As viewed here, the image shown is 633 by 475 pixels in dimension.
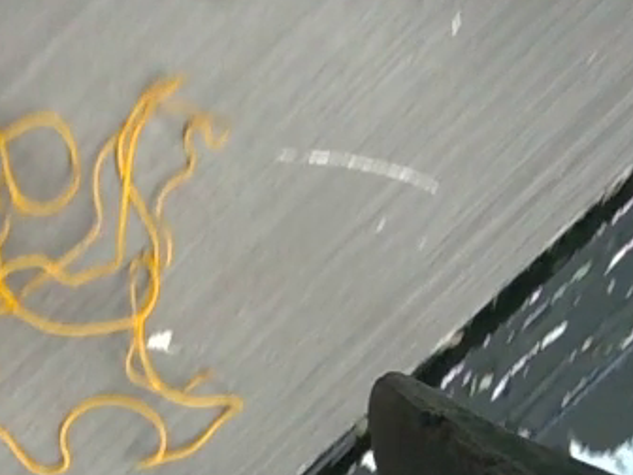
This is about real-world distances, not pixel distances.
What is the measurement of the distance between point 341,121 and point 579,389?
0.191 m

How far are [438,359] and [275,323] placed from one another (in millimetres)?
94

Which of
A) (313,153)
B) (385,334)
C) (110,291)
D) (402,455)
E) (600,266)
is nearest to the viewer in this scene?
(402,455)

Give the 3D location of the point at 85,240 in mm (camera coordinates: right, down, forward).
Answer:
(-98, 1, 335)

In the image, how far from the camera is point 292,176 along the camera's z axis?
367 millimetres

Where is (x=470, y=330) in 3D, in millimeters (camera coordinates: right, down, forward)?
(74, 47, 428)

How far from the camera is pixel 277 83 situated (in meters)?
0.356

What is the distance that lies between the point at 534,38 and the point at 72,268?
23.1cm

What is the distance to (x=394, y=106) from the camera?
0.379m

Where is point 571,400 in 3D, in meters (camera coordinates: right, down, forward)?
(0.126, 0.083, 0.444)

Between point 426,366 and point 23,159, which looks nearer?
point 23,159

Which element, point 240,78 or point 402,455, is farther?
point 240,78

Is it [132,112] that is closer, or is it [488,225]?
[132,112]

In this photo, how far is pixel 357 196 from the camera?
0.380m

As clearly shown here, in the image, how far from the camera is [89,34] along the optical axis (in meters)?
0.321

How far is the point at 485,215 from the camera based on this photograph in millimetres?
407

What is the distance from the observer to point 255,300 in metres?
0.371

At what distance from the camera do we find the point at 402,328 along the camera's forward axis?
40.3 cm

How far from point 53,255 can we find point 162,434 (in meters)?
0.097

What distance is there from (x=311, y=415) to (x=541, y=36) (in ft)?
0.663

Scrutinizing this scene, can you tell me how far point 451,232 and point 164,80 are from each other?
0.504 ft

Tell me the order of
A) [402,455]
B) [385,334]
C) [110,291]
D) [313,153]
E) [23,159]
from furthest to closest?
1. [385,334]
2. [313,153]
3. [110,291]
4. [23,159]
5. [402,455]

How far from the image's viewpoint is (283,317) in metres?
0.378
